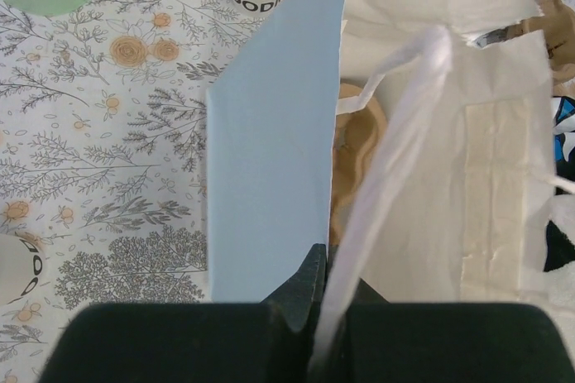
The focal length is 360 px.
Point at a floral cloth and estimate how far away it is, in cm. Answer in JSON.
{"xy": [99, 74], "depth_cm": 40.2}
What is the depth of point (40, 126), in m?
0.38
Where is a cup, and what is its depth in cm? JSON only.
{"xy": [11, 258], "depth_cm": 29.5}
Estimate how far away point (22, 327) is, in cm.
34.9
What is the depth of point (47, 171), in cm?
37.4
